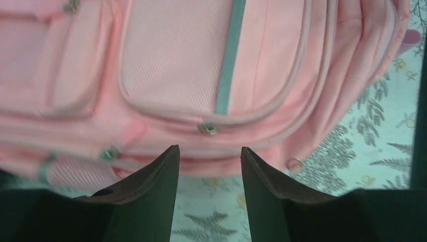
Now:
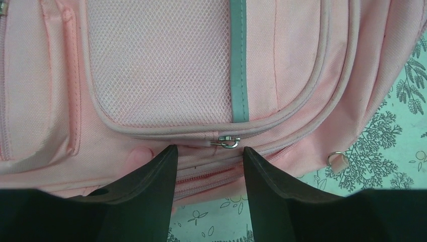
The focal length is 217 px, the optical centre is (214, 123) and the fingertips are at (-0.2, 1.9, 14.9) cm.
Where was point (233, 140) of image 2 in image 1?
[213, 127]
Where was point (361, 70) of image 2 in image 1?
[325, 97]
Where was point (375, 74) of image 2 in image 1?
[334, 102]
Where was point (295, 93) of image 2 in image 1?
[267, 100]
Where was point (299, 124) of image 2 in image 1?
[271, 131]
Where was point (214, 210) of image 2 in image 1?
[191, 188]
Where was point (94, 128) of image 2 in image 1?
[114, 98]
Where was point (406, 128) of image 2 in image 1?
[359, 155]
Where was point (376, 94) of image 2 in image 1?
[333, 117]
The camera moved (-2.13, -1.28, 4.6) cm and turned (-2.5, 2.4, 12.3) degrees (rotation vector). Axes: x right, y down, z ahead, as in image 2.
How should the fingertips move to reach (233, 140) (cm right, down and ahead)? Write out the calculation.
In image 1: (213, 127)
Lens distortion: small
Without the rotation = (213, 127) rotated by (2.5, -2.4, -12.3) degrees = (204, 119)
Parallax in x = 204 - 233 = -29 px
Pixels from centre = 204 - 214 = -10 px
Depth = (focal length × move right - pixels from centre × move ahead) / parallax = (217 × (-2.13) - (-10) × 4.6) / (-29) = (-462.21 - (-46)) / (-29) = -416.21 / (-29) = 14.4 cm
Right of the camera = (x - centre x) × depth / focal length = (233 - 214) × 14.4 / 217 = 1.3 cm
Down from the camera = (y - centre y) × depth / focal length = (140 - 123) × 14.4 / 217 = 1.1 cm
Offset = (right, down, depth) - fingertips = (1.3, 1.1, 14.4) - (-0.2, 1.9, 14.9) = (1.5, -0.8, -0.5) cm
Between the fingers? yes
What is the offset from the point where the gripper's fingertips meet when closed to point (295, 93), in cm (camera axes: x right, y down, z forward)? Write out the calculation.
In image 1: (267, 100)
Lens distortion: small
Without the rotation = (267, 100) rotated by (2.5, -2.4, -12.3) degrees = (251, 81)
Parallax in x = 251 - 295 = -44 px
Pixels from centre = 251 - 214 = 37 px
Depth = (focal length × move right - pixels from centre × move ahead) / parallax = (217 × (-2.13) - 37 × 4.6) / (-44) = (-462.21 - 170.2) / (-44) = -632.41 / (-44) = 14.4 cm
Right of the camera = (x - centre x) × depth / focal length = (295 - 214) × 14.4 / 217 = 5.4 cm
Down from the camera = (y - centre y) × depth / focal length = (93 - 123) × 14.4 / 217 = -2.0 cm
Offset = (right, down, depth) - fingertips = (5.4, -2.0, 14.4) - (-0.2, 1.9, 14.9) = (5.6, -3.9, -0.5) cm
Between the fingers? no
